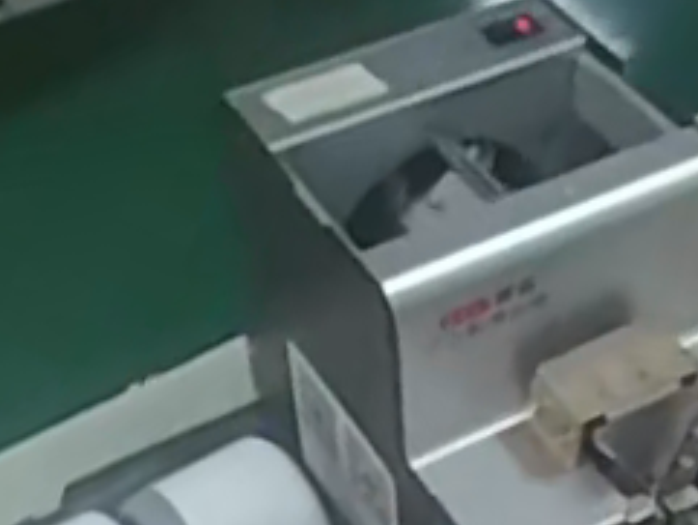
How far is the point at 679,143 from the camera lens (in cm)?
50.1

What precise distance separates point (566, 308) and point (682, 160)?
5.9 centimetres

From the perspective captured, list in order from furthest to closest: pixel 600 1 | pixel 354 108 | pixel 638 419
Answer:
pixel 600 1 → pixel 354 108 → pixel 638 419

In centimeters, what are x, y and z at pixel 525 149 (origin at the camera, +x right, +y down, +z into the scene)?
(6.3, -4.0, 57.0)

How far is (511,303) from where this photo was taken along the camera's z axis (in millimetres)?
480

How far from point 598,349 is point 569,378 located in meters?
0.01

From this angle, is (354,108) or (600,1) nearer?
(354,108)

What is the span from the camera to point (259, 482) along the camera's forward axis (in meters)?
0.54

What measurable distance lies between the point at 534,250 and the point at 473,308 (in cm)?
2.5

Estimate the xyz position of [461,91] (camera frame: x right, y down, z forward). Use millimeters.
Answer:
(38, -57, 539)

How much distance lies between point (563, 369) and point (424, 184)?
0.10m

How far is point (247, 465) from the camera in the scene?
0.55 meters

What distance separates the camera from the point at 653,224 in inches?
19.38

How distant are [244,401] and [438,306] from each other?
0.18m

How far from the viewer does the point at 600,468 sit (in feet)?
1.58

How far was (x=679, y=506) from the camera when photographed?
0.49 m

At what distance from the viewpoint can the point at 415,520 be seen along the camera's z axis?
0.51m

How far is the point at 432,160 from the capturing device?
1.798 ft

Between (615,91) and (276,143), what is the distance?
0.12 meters

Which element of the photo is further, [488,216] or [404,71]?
[404,71]

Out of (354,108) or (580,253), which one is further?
(354,108)

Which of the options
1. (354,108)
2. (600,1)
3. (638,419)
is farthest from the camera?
(600,1)

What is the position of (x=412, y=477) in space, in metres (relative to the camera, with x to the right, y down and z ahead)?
(0.020, 0.066, 0.495)
